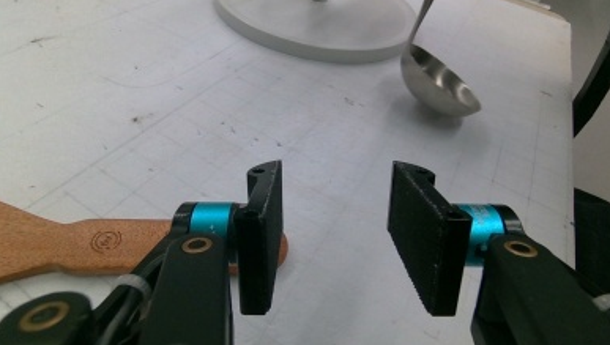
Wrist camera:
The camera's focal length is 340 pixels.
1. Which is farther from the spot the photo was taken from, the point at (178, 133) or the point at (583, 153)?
the point at (583, 153)
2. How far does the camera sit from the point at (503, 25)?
16.2 inches
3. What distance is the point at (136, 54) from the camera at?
10.1 inches
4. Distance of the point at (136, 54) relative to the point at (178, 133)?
3.8 inches
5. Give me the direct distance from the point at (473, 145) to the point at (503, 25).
10.2 inches
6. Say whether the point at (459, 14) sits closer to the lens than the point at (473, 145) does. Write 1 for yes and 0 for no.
0
